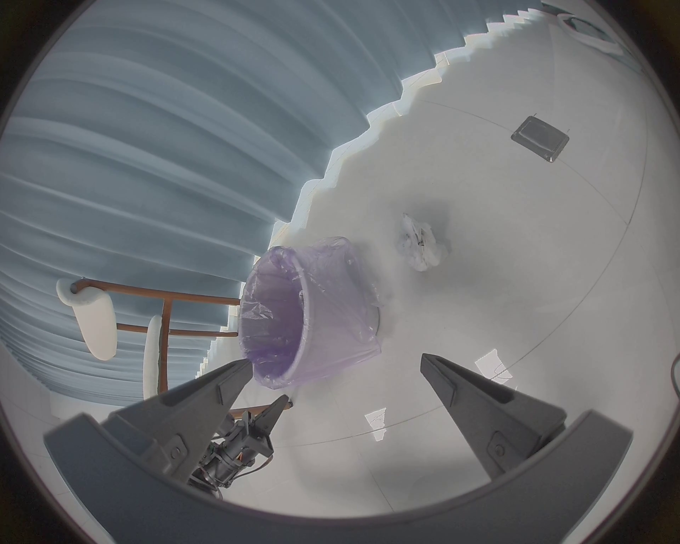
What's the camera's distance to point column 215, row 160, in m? 0.447 metres.
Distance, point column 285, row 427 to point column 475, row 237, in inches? 32.9 inches.
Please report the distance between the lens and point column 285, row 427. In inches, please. 21.3 inches.
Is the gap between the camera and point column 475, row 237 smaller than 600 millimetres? Yes.
